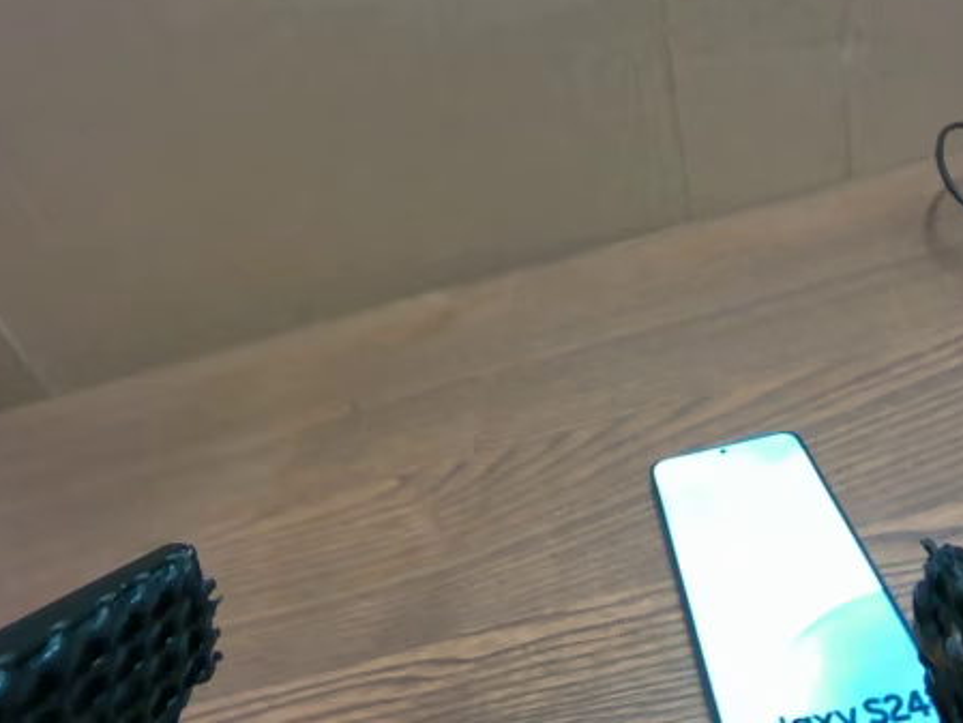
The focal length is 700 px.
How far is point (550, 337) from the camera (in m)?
0.507
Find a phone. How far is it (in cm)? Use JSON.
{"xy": [807, 648], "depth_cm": 24.8}
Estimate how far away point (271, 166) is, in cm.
59.2
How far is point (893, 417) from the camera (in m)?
0.350
